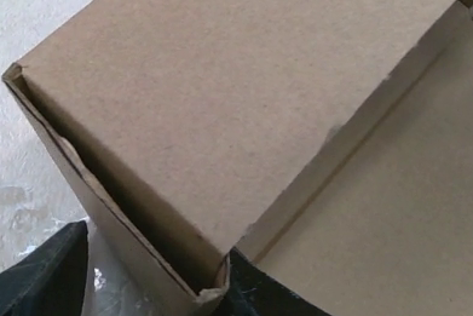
Prompt: What's the sideways correction so the jaws line up with the plain brown cardboard paper box at (198, 85) in cm?
Response: Right by 1.3 centimeters.

